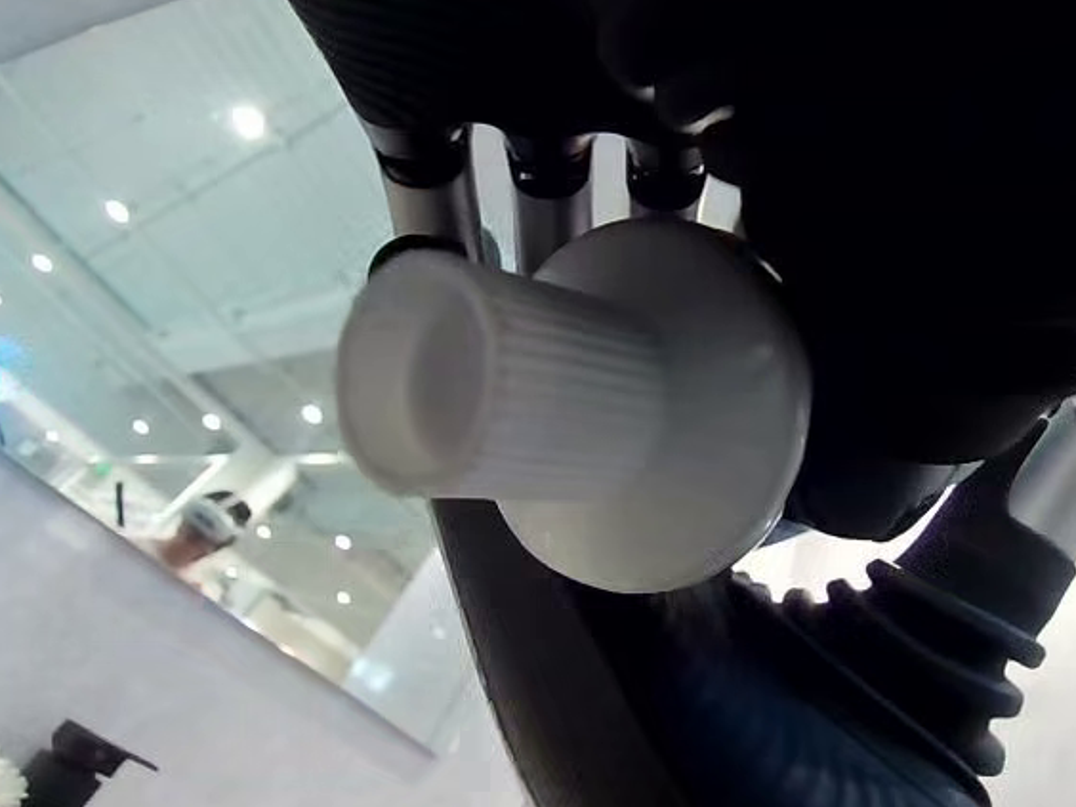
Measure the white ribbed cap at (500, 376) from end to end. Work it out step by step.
Actual size: about 3.6 cm
Edge pixels: (337, 369), (663, 383)
Apparent size = sqrt((663 - 337)^2 + (383 - 369)^2) = 326 px
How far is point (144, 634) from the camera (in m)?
0.503
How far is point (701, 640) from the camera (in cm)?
9.5
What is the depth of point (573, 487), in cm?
6.6
